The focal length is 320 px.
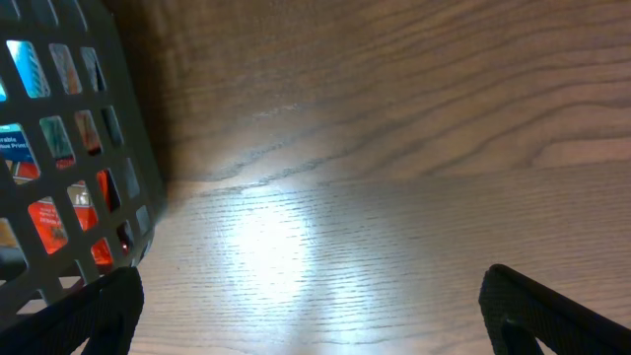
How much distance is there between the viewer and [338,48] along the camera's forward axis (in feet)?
0.729

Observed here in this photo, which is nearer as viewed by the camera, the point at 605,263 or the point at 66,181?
the point at 66,181

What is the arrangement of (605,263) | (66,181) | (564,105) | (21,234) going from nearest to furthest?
1. (21,234)
2. (66,181)
3. (564,105)
4. (605,263)

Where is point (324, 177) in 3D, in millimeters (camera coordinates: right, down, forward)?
(10, 2, 255)

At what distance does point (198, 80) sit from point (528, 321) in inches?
9.50

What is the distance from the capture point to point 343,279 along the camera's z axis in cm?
28.5

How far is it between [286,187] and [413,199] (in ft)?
0.334

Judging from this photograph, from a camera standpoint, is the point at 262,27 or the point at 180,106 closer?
the point at 262,27

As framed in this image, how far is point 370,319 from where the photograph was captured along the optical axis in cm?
29.7

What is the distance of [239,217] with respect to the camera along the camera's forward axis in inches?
10.91

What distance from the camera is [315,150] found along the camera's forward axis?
249 millimetres

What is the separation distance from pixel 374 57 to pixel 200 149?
0.498 feet

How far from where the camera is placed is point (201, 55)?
0.235 metres

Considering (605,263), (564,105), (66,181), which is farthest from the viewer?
(605,263)

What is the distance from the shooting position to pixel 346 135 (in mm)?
242

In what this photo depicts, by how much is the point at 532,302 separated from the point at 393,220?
19.0 cm

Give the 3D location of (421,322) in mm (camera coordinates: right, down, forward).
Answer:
(100, 135, 291)

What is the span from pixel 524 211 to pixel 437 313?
11.6 centimetres

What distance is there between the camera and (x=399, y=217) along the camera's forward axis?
0.850ft

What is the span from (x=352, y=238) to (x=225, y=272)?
0.409 ft

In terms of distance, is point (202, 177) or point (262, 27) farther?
point (202, 177)

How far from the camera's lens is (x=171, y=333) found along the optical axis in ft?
1.096

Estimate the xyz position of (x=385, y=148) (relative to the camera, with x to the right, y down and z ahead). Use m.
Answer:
(0.055, -0.021, 0.241)
